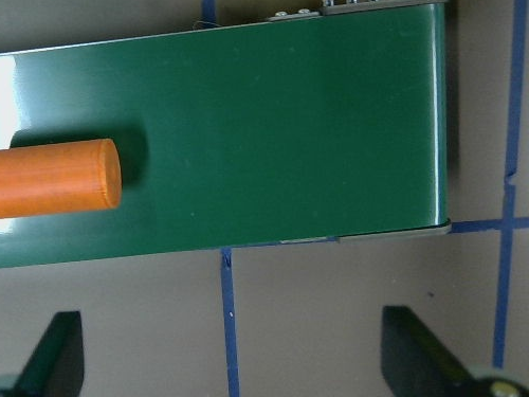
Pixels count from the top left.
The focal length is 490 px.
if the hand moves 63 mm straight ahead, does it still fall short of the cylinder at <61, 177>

Yes

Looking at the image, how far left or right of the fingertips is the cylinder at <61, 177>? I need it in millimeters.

Left 94 mm

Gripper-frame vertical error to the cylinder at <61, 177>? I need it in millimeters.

Up 24 mm

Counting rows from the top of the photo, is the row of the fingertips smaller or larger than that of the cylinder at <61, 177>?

Larger

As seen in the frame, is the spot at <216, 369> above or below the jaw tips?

Below

